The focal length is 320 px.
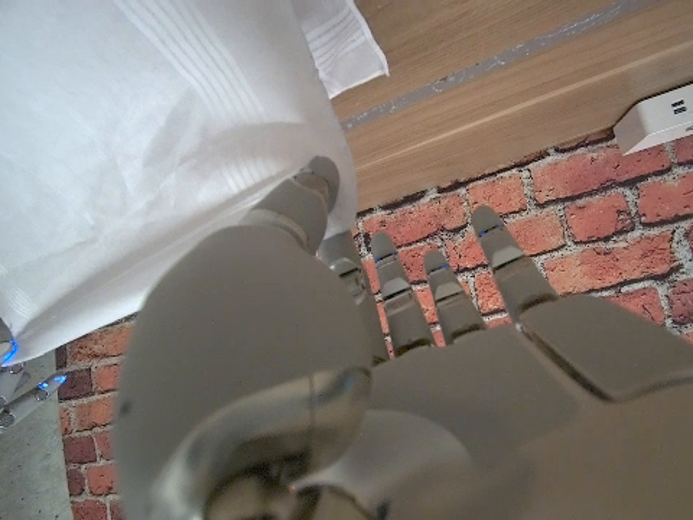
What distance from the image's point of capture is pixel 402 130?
0.349 meters

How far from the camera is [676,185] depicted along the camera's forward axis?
1.461 ft

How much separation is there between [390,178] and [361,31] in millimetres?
264

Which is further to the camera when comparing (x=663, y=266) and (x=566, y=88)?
(x=663, y=266)

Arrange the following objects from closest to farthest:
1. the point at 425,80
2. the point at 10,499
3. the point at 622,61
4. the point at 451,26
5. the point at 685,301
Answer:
1. the point at 451,26
2. the point at 425,80
3. the point at 622,61
4. the point at 685,301
5. the point at 10,499

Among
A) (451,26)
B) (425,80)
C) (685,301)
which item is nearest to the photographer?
(451,26)

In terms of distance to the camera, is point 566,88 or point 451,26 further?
point 566,88

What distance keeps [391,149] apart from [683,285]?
461mm

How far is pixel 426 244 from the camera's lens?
1.819 feet

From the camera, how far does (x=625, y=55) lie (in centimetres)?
30.2

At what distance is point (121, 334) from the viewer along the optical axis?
768 mm

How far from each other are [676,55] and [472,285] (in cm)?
34.0

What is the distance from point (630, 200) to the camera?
0.464 metres

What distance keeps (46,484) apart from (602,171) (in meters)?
1.341

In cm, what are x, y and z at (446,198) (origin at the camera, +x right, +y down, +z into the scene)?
(17.5, -9.7, 54.8)

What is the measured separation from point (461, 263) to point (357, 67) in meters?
0.370

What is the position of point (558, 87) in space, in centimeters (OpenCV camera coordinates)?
(22.4, -16.7, 32.9)

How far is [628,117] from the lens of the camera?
1.376 ft

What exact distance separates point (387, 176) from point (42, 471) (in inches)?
41.58

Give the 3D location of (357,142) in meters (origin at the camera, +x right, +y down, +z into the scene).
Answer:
(0.013, -0.118, 0.354)

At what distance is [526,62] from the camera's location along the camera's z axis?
28.2cm

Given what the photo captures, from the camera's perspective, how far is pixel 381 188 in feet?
1.652

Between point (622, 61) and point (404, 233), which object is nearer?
point (622, 61)
